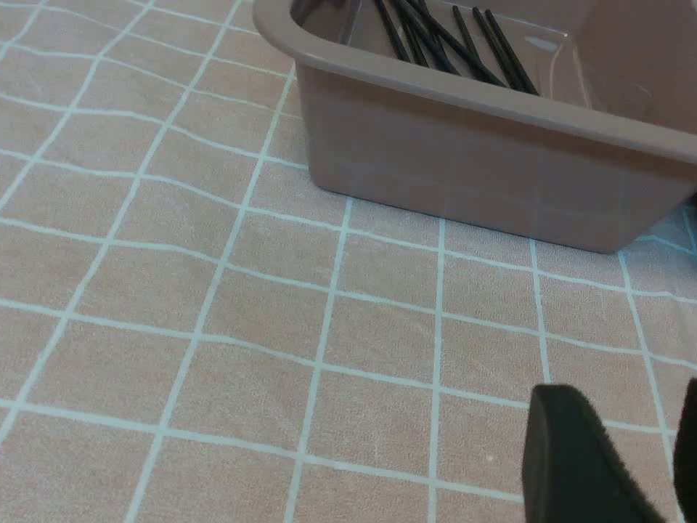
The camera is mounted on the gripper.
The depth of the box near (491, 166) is 307mm.
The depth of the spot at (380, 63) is 269mm.
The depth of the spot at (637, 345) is 319mm.
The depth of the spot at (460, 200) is 331mm.
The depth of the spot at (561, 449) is 88mm.
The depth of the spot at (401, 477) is 247mm.
